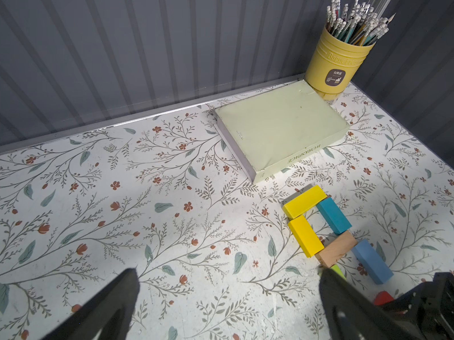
* **the light blue block @ (380, 273) along-axis offset from the gripper tips:** 0.139 m
* **the light blue block @ (380, 273) lateral position vs fingertips:** 0.244 m to the right
